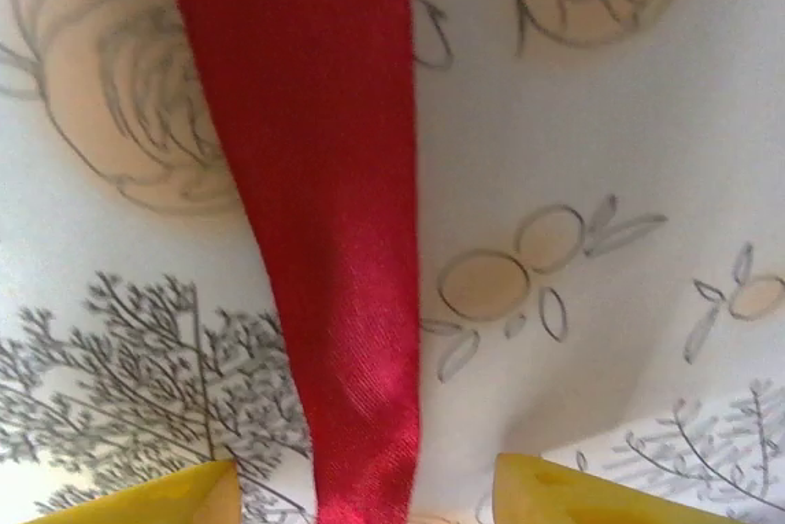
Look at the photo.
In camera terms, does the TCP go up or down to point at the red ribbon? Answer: Up
